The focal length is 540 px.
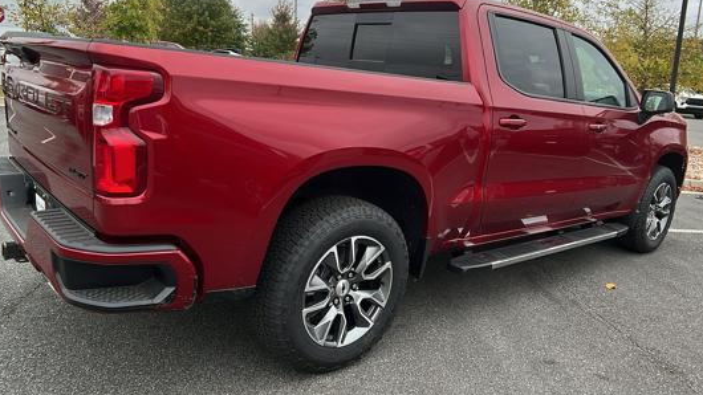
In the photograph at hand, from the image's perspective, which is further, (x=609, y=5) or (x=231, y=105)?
(x=609, y=5)

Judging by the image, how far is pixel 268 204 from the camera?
219 cm

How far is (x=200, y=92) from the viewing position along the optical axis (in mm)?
1939

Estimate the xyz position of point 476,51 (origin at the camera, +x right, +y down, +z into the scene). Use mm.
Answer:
(702, -823, 3023)

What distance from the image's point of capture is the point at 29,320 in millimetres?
2872

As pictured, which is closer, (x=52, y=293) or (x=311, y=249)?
(x=311, y=249)

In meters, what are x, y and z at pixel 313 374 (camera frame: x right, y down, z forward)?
(-0.18, 0.85, 2.61)

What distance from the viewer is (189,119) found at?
1918mm

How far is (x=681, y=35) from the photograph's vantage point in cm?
1073

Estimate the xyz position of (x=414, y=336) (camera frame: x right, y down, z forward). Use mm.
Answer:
(351, 774, 3053)

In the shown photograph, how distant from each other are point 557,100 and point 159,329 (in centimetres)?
274

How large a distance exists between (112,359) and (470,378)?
1718 mm

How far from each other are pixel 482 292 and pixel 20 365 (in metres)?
2.75

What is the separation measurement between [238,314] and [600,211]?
2846 millimetres

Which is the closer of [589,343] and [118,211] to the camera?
[118,211]

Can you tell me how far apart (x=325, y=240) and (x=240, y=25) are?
1672 inches

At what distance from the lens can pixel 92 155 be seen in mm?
1910

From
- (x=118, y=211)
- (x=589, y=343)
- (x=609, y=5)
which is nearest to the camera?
(x=118, y=211)

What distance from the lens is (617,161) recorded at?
408cm

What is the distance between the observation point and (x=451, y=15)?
3.09 meters

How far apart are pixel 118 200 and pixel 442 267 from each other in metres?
2.79

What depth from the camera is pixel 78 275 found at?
1.95m

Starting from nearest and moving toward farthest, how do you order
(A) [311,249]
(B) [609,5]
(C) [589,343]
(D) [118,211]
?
(D) [118,211]
(A) [311,249]
(C) [589,343]
(B) [609,5]
